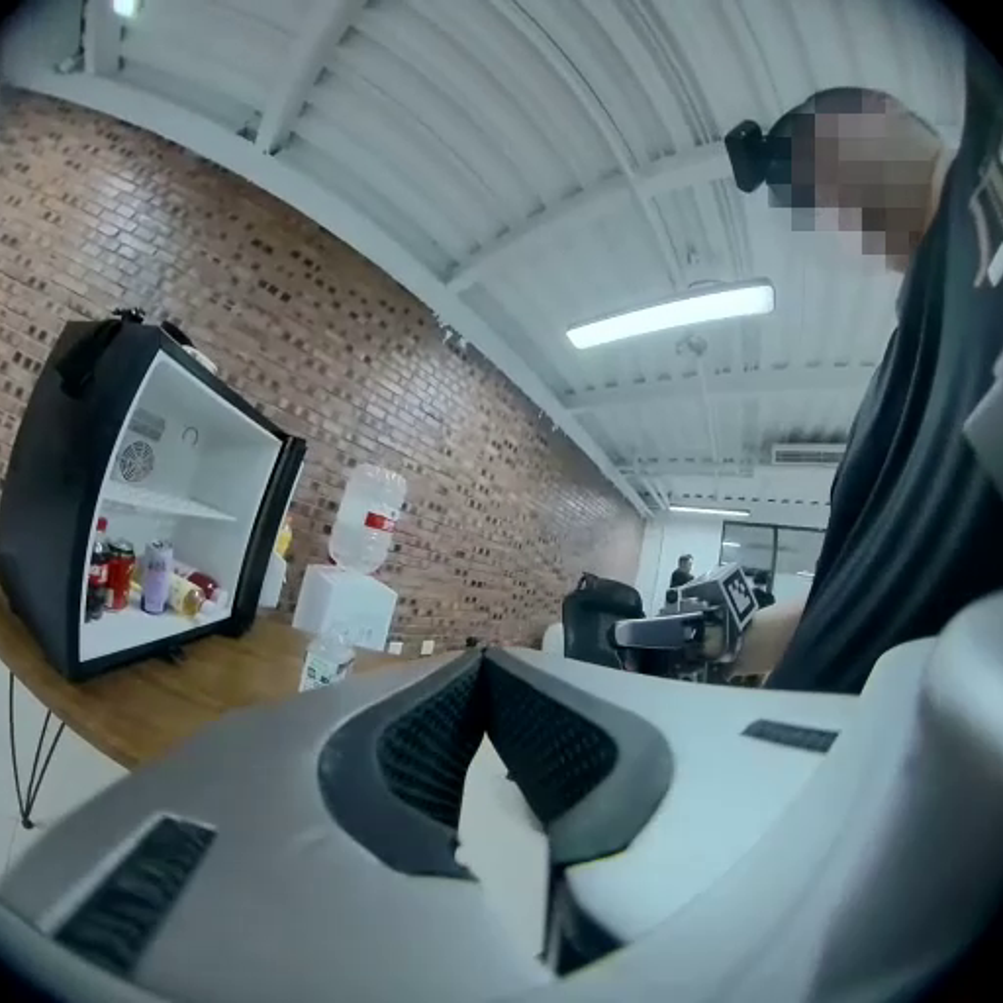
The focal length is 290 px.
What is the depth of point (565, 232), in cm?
125.2
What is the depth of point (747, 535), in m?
3.635
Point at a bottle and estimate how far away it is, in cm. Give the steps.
Location: (373, 502)
Edge pixels: (340, 511), (394, 528)
Size in the image = √((394 − 340)² + (528 − 511)²) = 57 px
True size ≈ 23.5 cm
Depth = focal length × true size ÷ size in the image = 290 × 23.5 ÷ 57 = 119.6 cm
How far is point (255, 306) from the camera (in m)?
1.052
